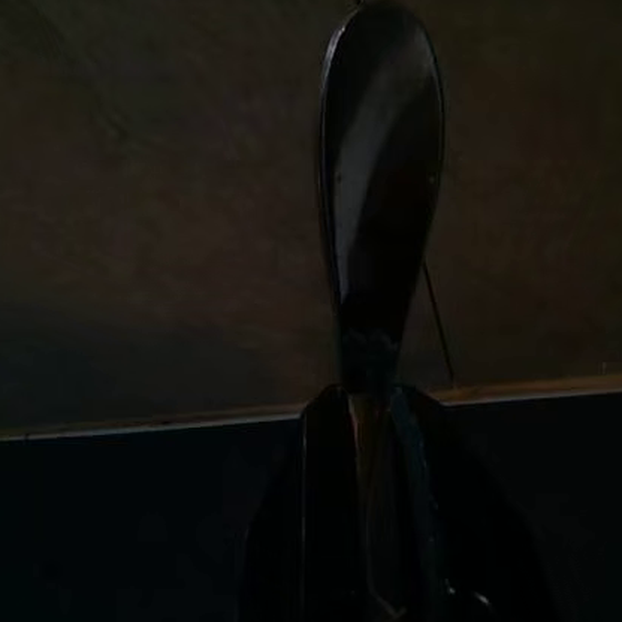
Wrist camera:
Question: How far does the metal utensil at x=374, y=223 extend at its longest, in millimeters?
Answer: It measures roughly 65 millimeters.

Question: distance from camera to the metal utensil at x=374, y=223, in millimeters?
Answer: It's about 100 millimeters away.

